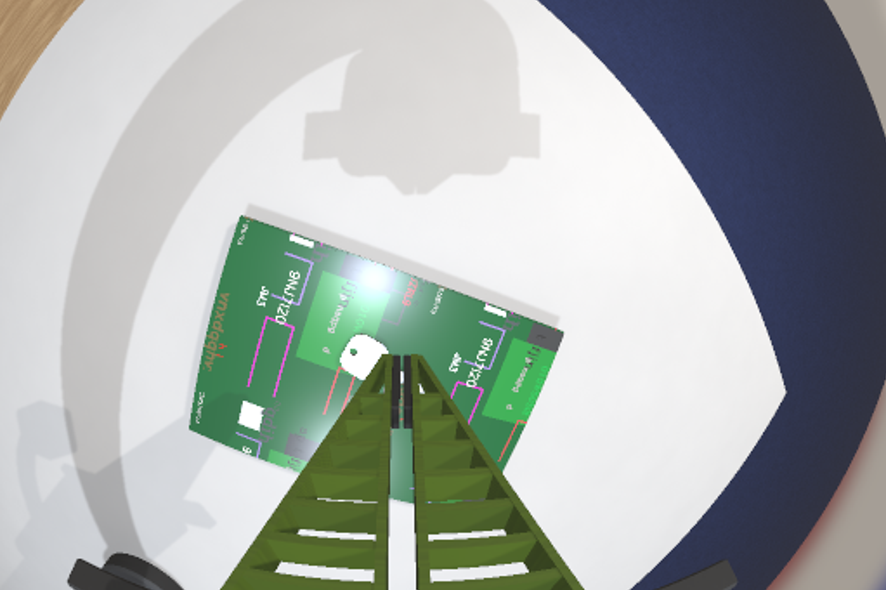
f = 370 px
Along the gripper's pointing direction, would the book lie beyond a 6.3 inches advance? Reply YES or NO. NO.
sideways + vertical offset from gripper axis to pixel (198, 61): In the wrist camera view, aligning the jaws with pixel (198, 61) takes a move of 4.8 inches left and 4.5 inches up.
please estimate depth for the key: From the look of it, the key is 7.0 inches from the camera.
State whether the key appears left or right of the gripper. With the gripper as reference, the key sits to the left.
